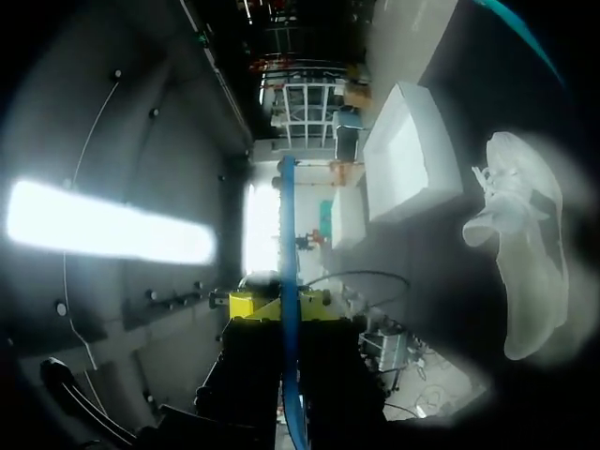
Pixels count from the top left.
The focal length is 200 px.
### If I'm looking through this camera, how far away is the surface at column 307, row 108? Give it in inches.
I'd estimate 127.0 in.

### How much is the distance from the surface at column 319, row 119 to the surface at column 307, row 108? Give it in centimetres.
About 63.1 cm, straight-line.

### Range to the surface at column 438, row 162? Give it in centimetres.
29.3 cm.

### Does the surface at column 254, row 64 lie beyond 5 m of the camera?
No

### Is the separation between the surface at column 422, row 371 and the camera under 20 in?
No

